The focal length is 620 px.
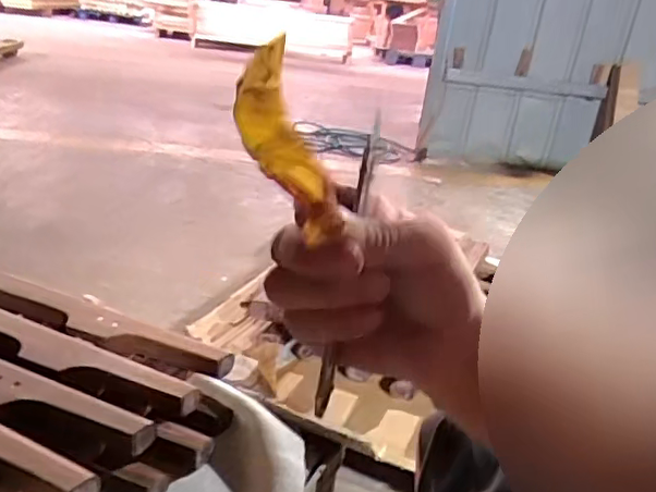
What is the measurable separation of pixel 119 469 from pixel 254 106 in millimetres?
790

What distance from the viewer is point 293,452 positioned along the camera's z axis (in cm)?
90.5

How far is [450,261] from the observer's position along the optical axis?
0.910 ft

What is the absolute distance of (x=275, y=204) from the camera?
261.7 cm

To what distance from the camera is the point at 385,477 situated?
111.6 centimetres

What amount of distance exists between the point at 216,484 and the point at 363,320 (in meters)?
0.705

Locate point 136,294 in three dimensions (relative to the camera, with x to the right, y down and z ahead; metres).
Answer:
(-0.588, 0.149, 1.902)

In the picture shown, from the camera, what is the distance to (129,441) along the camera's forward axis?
2.666 ft

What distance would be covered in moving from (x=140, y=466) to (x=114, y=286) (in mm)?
1107

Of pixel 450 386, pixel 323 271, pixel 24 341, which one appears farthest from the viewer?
pixel 24 341

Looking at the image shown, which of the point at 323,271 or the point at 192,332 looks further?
the point at 192,332

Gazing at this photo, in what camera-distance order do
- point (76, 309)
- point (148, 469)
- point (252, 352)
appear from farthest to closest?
point (252, 352) → point (76, 309) → point (148, 469)

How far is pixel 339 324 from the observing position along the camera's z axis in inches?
10.75

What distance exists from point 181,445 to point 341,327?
732mm

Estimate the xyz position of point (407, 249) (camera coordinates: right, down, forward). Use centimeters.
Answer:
(3.4, 0.2, 26.8)

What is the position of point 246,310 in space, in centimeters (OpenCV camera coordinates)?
(-17.2, 13.8, 131.2)

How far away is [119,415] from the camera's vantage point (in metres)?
0.829

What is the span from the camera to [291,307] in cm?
27.5

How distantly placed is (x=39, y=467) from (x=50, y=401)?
0.419 feet

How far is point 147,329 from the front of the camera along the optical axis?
3.488ft

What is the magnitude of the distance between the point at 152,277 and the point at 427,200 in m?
1.334

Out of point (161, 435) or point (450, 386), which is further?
point (161, 435)
